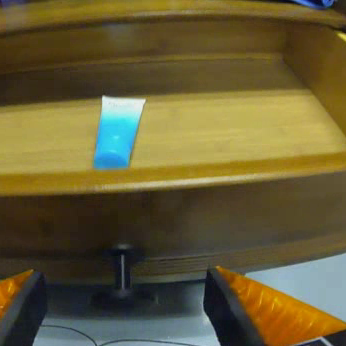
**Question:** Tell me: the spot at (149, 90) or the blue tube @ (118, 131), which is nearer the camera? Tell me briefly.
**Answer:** Closer: the blue tube @ (118, 131)

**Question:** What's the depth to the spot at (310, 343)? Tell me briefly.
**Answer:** I'd say 3.1 inches.

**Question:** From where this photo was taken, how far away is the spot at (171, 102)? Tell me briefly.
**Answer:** About 14.2 inches.

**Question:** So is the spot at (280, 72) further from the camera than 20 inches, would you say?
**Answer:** nope

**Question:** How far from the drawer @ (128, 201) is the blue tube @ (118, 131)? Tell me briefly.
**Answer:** Roughly 7.3 inches.

